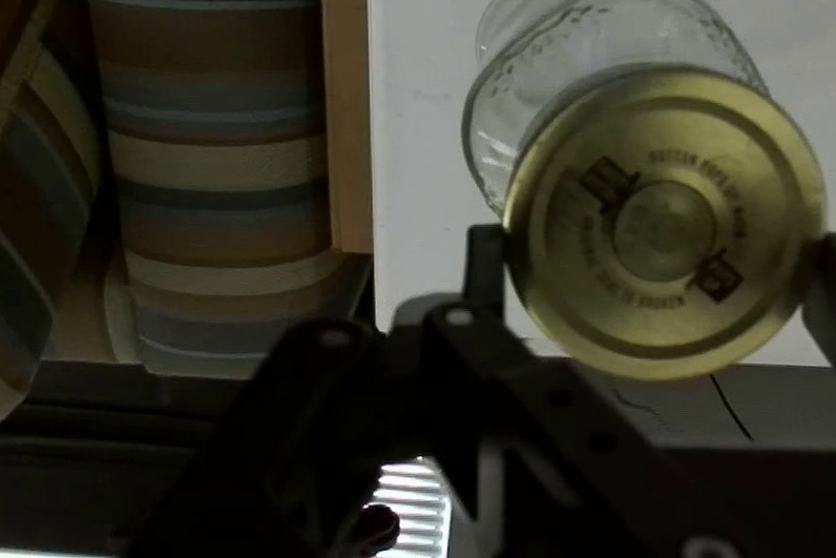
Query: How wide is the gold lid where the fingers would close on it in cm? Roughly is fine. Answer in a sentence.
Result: It measures about 6 cm.
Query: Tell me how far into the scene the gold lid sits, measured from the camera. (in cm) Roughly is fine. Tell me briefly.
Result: Estimated at 16 cm.
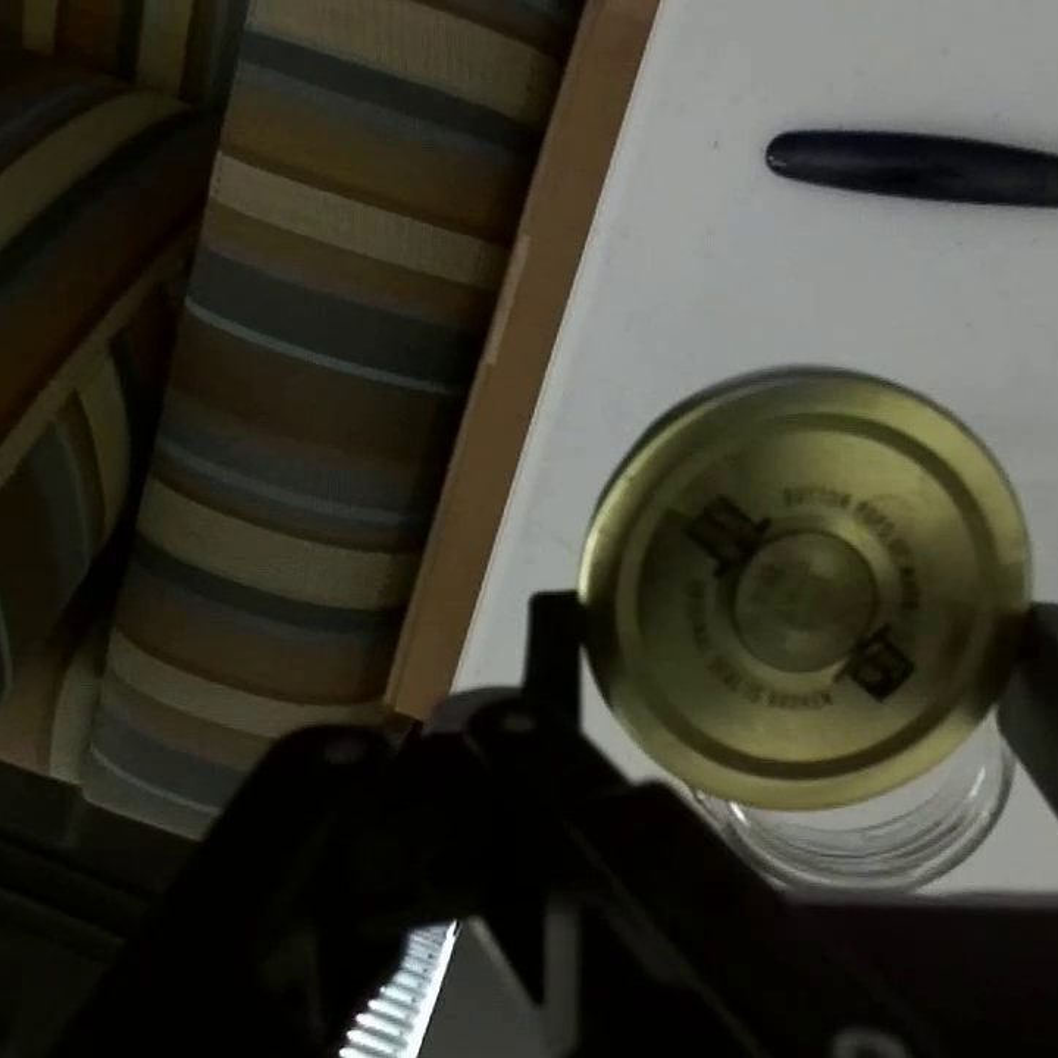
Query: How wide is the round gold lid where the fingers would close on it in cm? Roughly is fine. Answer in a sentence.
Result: It measures about 6 cm.
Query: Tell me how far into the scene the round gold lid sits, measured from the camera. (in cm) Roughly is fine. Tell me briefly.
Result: Estimated at 16 cm.
